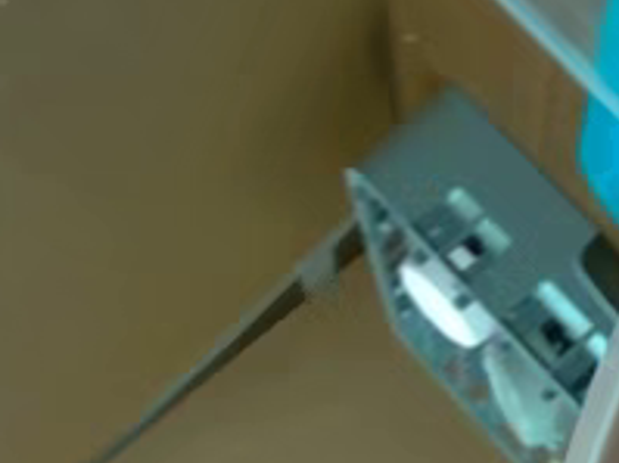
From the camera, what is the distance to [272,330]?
1.266 meters

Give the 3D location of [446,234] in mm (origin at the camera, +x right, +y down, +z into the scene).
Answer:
(101, 2, 730)

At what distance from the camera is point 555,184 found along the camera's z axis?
0.724 meters

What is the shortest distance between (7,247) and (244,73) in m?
0.192

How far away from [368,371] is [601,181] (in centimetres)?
66.0

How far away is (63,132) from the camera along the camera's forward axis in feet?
2.113

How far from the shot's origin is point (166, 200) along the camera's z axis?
0.792 metres

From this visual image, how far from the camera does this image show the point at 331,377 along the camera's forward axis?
48.86 inches

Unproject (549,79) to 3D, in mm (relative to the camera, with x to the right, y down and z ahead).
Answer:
(149, -95, 620)

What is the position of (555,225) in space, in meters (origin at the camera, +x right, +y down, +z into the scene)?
(0.178, -0.005, 0.716)

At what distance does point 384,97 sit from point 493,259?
26.6cm

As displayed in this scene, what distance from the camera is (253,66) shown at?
0.737m

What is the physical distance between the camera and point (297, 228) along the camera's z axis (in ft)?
3.388

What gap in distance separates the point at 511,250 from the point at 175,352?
16.83 inches

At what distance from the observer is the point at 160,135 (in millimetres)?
720

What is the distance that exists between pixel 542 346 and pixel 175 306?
1.238 feet

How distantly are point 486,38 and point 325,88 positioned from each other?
201mm

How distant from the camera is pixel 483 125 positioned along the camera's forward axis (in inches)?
29.54
